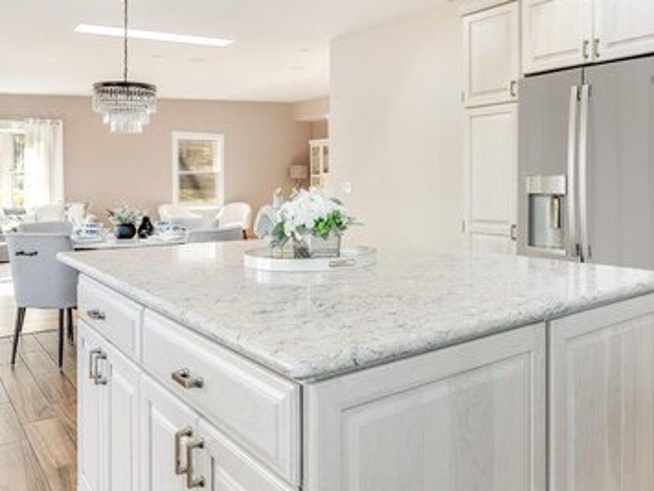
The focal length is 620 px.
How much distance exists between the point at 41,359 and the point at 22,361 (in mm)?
106

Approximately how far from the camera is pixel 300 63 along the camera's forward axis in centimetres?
742

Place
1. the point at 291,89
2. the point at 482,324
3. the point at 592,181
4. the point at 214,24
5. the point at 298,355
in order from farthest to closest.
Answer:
1. the point at 291,89
2. the point at 214,24
3. the point at 592,181
4. the point at 482,324
5. the point at 298,355

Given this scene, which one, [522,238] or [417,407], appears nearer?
[417,407]

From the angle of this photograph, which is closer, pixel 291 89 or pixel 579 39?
pixel 579 39

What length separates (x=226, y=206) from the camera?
1104 cm

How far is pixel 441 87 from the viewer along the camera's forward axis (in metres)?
4.78

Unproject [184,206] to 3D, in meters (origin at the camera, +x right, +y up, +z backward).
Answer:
(-2.39, 0.68, -11.31)

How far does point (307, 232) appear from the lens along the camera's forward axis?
6.26 ft

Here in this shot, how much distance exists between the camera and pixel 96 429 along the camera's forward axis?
2070 millimetres

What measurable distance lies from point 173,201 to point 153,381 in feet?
33.0

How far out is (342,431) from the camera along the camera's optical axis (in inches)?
41.2

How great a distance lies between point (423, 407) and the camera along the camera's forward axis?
3.78 feet

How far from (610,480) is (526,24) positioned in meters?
2.67

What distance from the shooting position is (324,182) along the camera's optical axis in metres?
10.9

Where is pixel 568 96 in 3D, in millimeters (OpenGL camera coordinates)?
(1256, 776, -3077)

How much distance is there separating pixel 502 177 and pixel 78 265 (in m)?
2.49

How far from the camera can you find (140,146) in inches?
433

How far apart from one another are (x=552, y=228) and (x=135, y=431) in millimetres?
2353

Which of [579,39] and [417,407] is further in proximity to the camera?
[579,39]

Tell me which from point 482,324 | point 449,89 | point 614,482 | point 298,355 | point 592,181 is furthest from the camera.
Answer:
point 449,89

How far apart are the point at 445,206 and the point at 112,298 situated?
11.0 ft

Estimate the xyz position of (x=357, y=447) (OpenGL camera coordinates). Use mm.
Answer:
(55, -339, -1069)
